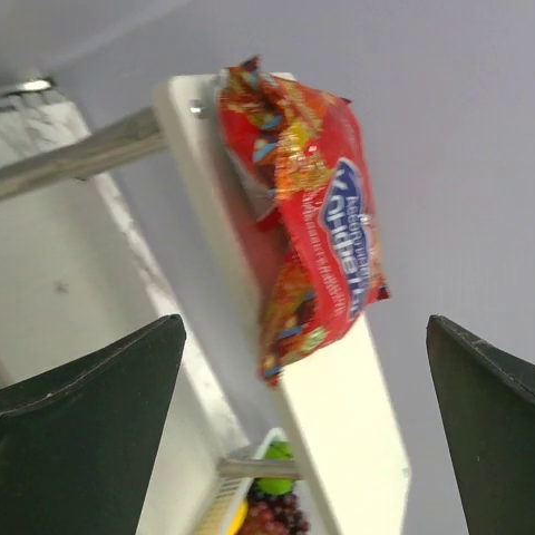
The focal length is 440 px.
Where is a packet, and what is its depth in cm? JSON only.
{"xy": [290, 134], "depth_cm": 24.7}
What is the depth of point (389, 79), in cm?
47.0
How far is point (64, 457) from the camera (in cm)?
8.2
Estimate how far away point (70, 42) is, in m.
0.49
